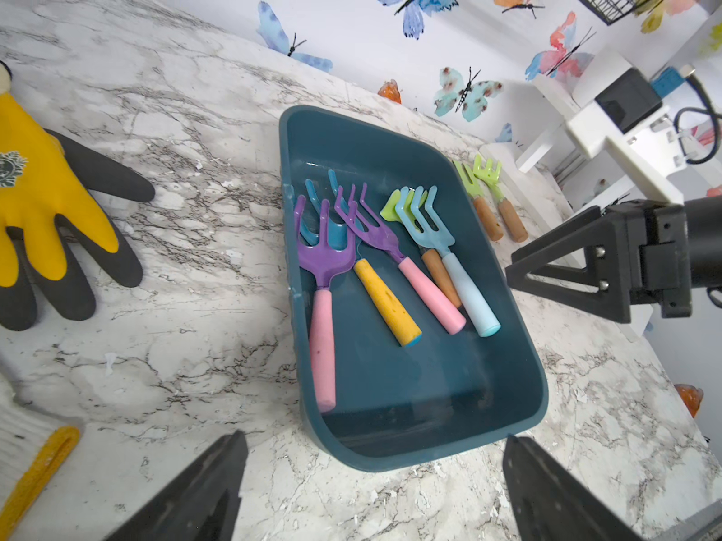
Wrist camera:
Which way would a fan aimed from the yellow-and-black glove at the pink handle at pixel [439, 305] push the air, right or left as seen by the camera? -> right
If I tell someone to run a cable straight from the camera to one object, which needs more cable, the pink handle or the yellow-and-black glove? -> the pink handle
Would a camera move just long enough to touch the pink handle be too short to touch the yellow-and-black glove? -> no
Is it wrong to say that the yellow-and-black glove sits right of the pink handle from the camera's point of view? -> yes
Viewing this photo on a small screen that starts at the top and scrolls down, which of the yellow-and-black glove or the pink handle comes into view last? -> the pink handle
